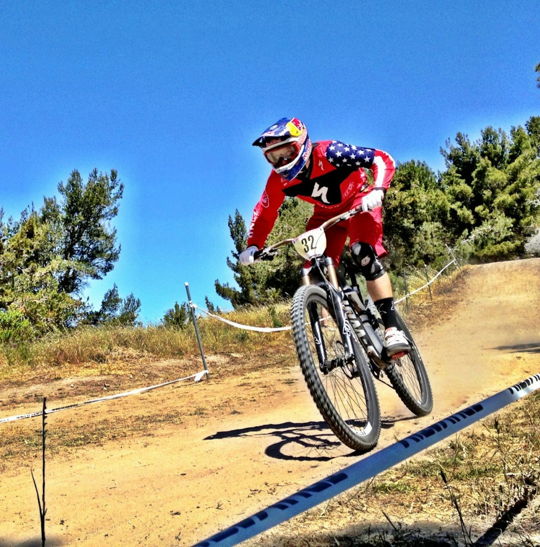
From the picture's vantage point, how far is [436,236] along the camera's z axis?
33281mm

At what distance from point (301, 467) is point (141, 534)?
1.23m

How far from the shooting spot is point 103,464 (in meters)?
4.32

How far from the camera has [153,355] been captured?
12156 mm

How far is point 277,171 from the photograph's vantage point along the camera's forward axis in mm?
4227

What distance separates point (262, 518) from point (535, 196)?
43020mm

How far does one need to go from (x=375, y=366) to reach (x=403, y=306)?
12651 millimetres

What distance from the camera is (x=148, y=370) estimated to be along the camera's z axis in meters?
10.9

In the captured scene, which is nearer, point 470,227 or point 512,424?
point 512,424

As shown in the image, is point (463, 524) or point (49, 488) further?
point (49, 488)

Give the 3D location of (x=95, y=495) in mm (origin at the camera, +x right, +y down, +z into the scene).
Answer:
(-1049, 1332, 3553)

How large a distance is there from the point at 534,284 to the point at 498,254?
18.9 meters

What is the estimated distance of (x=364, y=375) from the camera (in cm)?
404

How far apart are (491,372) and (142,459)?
4534 millimetres

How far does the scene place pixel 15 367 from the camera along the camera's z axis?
10.7 metres

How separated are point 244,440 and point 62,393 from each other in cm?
517

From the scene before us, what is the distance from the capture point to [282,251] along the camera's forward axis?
3091cm

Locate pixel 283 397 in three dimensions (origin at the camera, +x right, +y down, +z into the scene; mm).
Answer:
(152, 1420, 6754)

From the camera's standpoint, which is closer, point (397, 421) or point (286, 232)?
point (397, 421)

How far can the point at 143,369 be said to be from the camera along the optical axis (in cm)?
1094

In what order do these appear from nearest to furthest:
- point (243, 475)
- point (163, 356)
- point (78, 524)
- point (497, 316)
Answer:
point (78, 524) < point (243, 475) < point (163, 356) < point (497, 316)

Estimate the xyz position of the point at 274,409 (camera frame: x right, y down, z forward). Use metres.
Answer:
(0.05, 1.39, 6.05)

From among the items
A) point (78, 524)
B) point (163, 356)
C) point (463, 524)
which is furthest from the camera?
point (163, 356)
